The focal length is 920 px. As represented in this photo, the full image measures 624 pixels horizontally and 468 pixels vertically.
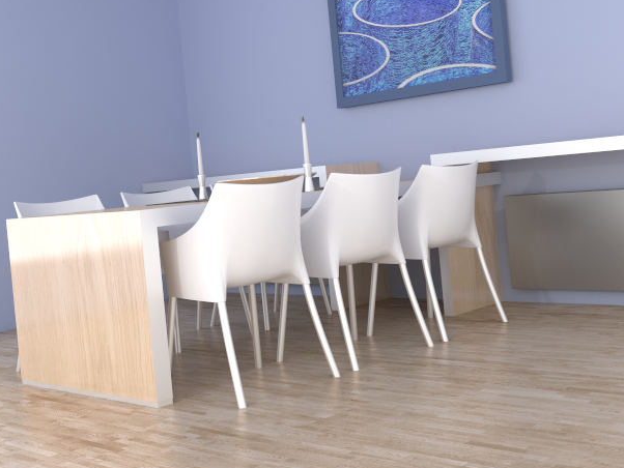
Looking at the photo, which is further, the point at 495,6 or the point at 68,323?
the point at 495,6

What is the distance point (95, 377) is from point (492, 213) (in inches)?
93.5

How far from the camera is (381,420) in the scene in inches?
115

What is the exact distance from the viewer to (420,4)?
515 cm

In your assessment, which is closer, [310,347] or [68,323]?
[68,323]

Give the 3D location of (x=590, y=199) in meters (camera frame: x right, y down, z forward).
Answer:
(1.39, -0.17, 4.53)

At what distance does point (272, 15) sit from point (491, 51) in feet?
6.02

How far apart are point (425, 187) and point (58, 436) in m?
1.90

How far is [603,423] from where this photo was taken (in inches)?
103

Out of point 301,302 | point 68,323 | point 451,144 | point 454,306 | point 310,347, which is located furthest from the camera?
point 301,302

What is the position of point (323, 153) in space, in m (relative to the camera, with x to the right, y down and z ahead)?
(0.08, -0.52, 5.92)

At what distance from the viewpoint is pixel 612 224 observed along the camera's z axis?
4.46 m

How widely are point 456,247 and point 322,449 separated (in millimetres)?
2293

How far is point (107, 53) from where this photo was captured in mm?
6394

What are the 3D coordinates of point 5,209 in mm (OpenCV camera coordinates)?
(-1916, -157, 5869)

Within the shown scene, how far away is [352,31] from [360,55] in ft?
0.52

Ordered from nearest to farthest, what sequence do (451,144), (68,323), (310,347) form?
(68,323)
(310,347)
(451,144)

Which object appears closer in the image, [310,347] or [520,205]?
[310,347]

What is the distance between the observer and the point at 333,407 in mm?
3136

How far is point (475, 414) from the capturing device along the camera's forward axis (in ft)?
9.40

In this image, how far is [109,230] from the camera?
11.5 ft

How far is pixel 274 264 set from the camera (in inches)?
137

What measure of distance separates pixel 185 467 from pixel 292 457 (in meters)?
0.30
